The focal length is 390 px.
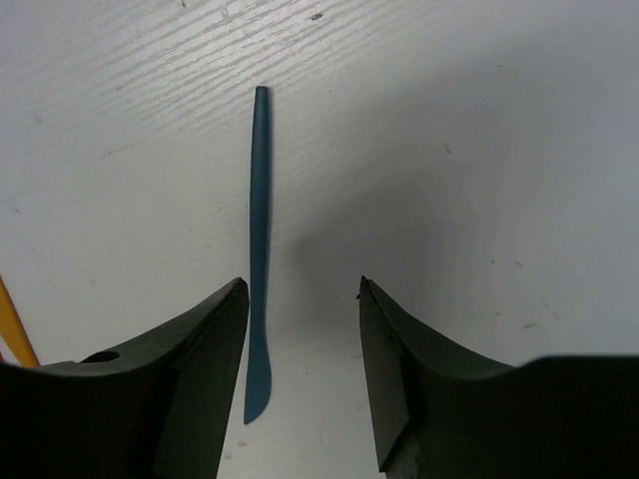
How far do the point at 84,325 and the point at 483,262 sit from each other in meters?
0.213

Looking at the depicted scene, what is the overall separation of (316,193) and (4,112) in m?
0.142

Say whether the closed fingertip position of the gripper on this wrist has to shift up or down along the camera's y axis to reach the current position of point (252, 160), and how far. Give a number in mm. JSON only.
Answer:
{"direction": "up", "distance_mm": 54}

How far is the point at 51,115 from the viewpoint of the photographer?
17.0 cm

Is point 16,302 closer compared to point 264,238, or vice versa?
point 264,238

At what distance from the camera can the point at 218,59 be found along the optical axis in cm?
15.8

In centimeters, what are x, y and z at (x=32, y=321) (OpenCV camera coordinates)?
(-15.9, 4.2, 21.4)

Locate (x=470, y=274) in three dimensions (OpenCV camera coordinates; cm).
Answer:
(7.3, 1.4, 18.9)

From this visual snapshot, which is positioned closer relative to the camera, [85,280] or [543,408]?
[543,408]

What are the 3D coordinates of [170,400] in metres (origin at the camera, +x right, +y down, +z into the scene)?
(-0.028, 0.029, 0.072)

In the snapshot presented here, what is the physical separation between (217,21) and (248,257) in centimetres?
10.2

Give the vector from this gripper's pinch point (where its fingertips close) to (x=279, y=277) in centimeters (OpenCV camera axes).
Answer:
(-1.4, 0.0, 4.6)

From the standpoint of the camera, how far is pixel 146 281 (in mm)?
200

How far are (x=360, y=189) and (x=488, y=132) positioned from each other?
5.8 centimetres

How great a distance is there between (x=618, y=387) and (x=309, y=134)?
0.493ft

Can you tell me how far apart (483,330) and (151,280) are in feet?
0.568

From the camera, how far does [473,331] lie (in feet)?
0.662

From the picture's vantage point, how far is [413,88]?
158mm

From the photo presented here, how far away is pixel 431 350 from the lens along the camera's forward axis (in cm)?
8.2

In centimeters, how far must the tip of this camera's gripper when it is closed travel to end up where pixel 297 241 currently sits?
4.2

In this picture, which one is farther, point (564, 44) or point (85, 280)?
point (85, 280)

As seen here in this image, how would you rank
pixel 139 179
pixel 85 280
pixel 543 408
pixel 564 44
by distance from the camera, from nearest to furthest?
pixel 543 408
pixel 564 44
pixel 139 179
pixel 85 280

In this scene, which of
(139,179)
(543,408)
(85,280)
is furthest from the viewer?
(85,280)

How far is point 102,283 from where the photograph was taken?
20.2 cm

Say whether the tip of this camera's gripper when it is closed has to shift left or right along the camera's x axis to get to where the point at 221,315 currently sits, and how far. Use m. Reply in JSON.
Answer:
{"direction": "left", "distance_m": 0.021}

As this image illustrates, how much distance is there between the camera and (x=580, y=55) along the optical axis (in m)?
0.151

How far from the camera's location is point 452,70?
0.155 metres
